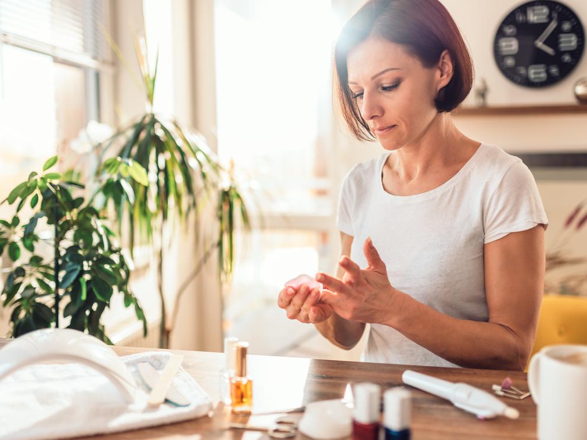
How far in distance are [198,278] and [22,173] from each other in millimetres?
1300

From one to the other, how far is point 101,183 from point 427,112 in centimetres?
136

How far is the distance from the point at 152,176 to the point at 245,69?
3.55ft

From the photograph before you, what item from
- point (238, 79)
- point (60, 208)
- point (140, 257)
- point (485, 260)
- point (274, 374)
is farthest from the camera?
point (238, 79)

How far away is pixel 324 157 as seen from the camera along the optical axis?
3.09 metres

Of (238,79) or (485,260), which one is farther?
(238,79)

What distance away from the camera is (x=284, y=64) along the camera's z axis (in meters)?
3.10

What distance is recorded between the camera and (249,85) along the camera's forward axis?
10.3 ft

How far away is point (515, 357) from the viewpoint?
1.09 meters

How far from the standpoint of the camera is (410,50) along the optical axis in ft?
3.88

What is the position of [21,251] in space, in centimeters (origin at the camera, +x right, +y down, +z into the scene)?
(-94, 11, 203)

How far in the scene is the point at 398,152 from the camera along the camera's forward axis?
137 cm

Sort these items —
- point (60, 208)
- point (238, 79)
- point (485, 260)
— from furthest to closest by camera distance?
point (238, 79)
point (60, 208)
point (485, 260)

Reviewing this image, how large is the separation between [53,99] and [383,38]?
1621mm

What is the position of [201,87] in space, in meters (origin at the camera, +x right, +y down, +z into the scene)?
(-0.50, -0.71, 3.15)

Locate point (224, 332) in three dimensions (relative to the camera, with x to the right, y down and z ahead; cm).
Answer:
(-38, 62, 325)

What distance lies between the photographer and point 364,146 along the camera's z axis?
115 inches

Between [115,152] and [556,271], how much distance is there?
2123 mm

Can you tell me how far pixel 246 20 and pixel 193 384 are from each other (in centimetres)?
257

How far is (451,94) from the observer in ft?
4.08

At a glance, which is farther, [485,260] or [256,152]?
[256,152]

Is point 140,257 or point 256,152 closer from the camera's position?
point 140,257

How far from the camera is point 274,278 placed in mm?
3259
